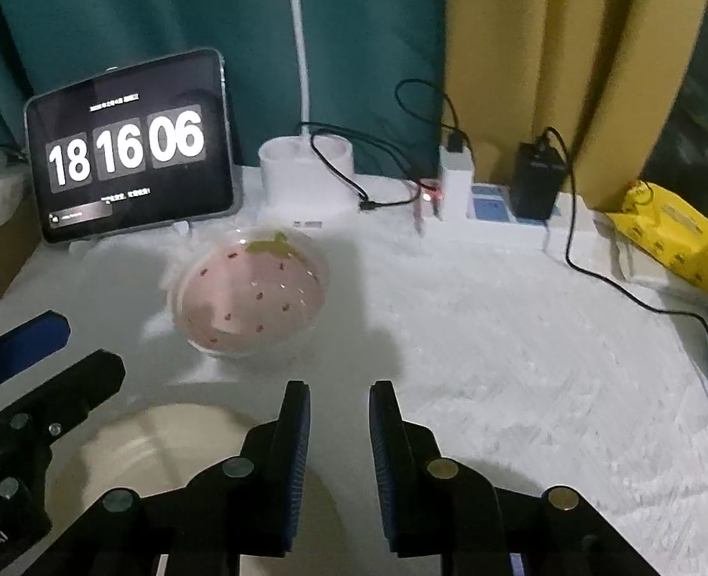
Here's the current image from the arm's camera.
1. Is it the spot at pixel (370, 456) or the spot at pixel (380, 17) that's farther from the camera?
the spot at pixel (380, 17)
2. How far back from the lens is the spot at pixel (305, 424)?
10.2 cm
3. How far is the spot at pixel (241, 140) from where the picture was taken?
41.3 cm
4. What's the z-distance of the spot at pixel (432, 401) from the camera?
27.3 cm
